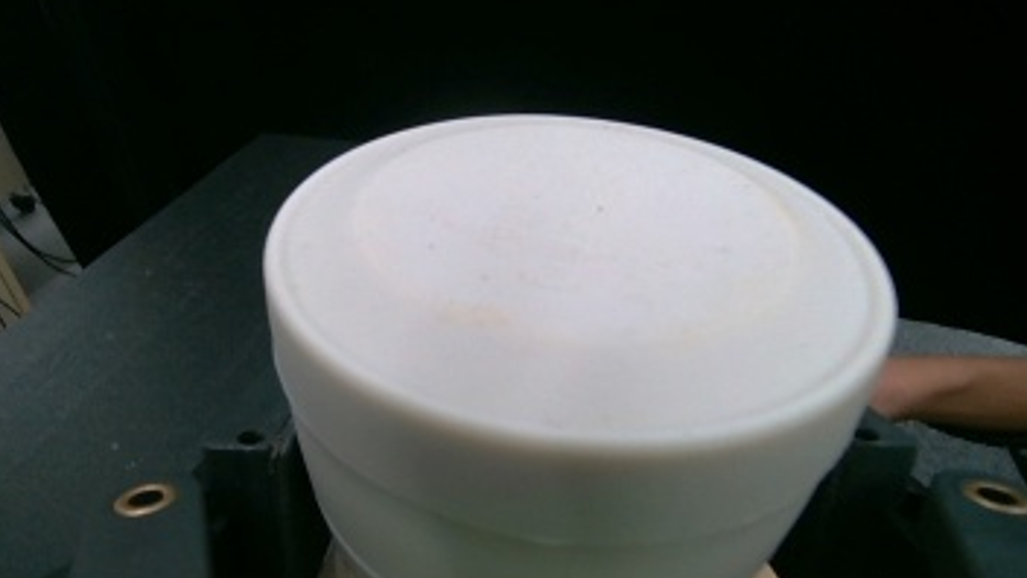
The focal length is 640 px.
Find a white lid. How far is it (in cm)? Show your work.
Location: (561, 275)
Endpoints: (270, 248), (891, 313)
Apparent span = sqrt((891 - 270)^2 + (313 - 248)^2) = 624 px
Physical span ≈ 6.4 cm
Depth = focal length * physical span / apparent span = 640 * 6.4 / 624 = 6.6 cm
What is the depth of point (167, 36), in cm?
111.0
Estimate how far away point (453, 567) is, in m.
0.063
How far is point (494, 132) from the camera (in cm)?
8.8
